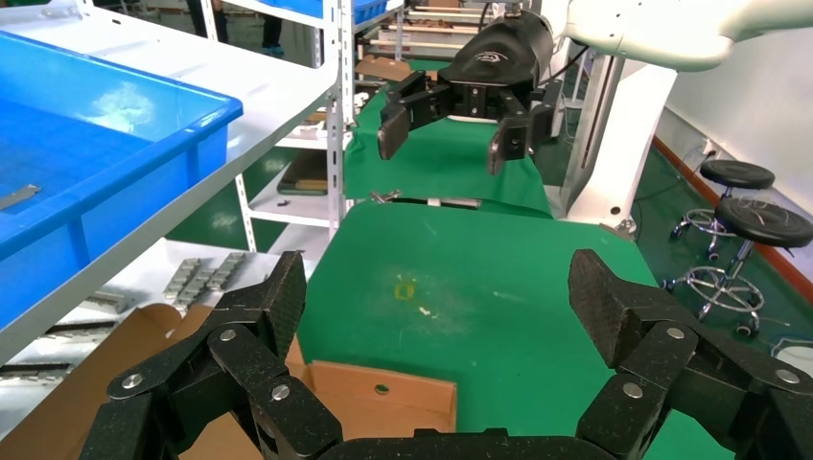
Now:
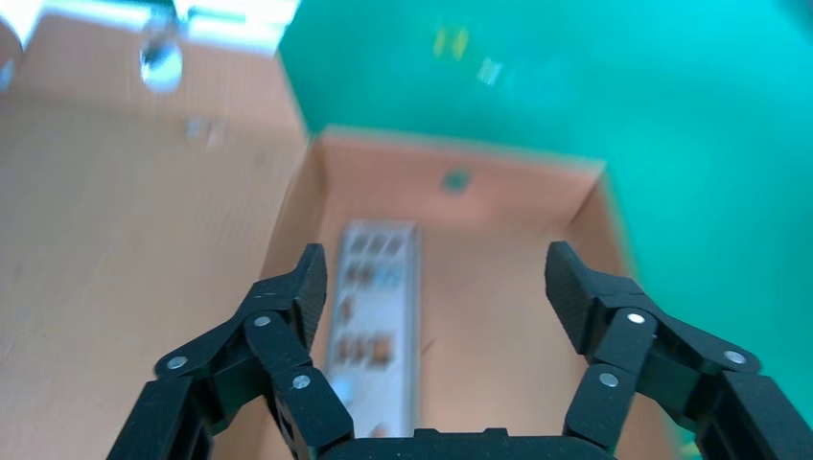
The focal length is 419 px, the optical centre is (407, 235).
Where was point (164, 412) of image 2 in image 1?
on the gripper
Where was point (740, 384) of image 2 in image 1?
on the gripper
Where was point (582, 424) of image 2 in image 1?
on the gripper
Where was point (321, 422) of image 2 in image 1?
on the gripper
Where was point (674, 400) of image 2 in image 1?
on the gripper
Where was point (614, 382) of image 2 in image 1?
on the gripper
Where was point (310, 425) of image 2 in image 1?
on the gripper
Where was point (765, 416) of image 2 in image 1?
on the gripper
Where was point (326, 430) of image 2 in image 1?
on the gripper
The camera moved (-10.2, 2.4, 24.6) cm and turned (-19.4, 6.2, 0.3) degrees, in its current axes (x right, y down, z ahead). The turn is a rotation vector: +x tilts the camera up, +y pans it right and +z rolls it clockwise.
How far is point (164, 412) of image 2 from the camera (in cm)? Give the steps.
Match in image 1: it moves with the camera, so can't triangulate
Estimated depth ≈ 8.4 cm
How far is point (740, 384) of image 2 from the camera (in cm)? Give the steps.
Match in image 1: it moves with the camera, so can't triangulate
Estimated depth ≈ 9.0 cm
